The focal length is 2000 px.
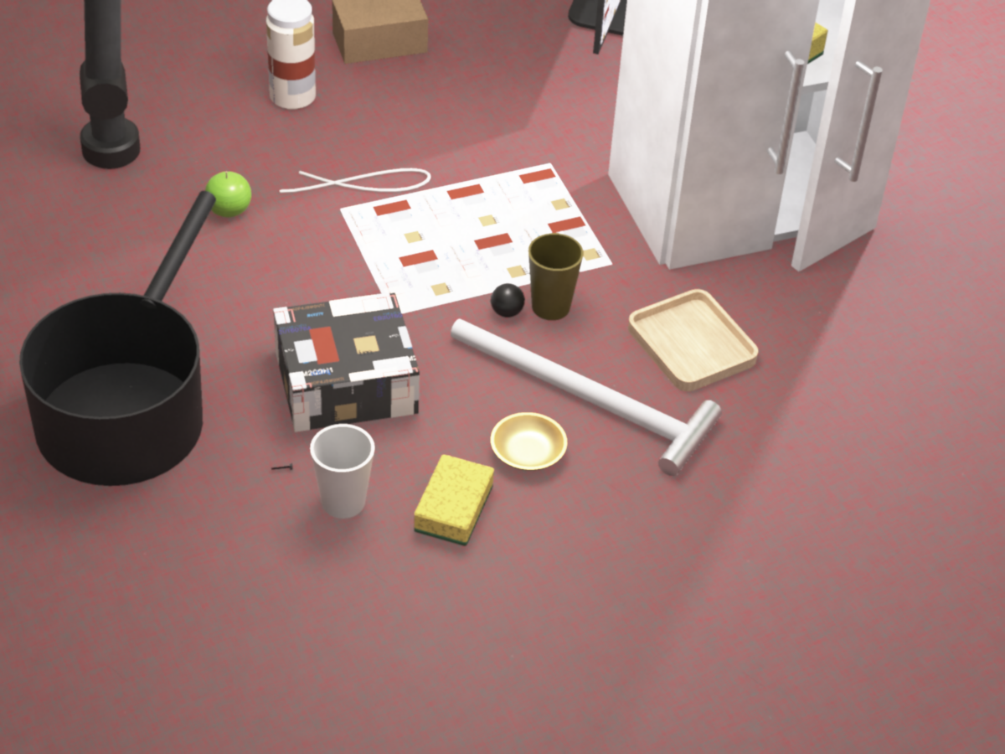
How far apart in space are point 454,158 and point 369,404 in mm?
495

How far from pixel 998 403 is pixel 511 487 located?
61.2 cm

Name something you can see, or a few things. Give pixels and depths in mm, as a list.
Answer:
- cup [342, 468]: 2262 mm
- sponge [453, 500]: 2233 mm

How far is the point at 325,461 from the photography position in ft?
7.36

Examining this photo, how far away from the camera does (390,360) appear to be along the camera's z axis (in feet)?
7.62

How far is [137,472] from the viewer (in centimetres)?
225.8

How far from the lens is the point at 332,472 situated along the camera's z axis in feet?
7.15

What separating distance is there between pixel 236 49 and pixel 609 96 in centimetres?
53.3

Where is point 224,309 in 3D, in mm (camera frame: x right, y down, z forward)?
(-343, -83, 2473)

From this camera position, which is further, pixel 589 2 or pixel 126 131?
pixel 589 2

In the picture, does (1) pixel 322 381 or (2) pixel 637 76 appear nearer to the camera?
(1) pixel 322 381

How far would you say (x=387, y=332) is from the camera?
7.728ft

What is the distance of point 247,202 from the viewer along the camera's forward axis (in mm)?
2572

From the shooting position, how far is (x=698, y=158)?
7.981 feet

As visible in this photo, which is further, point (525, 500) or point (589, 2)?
point (589, 2)

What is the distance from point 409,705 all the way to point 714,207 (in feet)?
2.58

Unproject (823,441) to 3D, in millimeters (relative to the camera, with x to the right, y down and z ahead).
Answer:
(380, 76, 2366)

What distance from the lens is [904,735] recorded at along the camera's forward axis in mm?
2080
